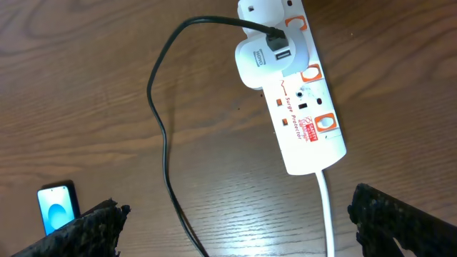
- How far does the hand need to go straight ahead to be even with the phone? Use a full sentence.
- In the gripper's forward direction, the gap from the tips to the phone measures 0.214 m.
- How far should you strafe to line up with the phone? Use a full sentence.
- In the left-right direction, the phone is displaced from the claw by 0.273 m left.
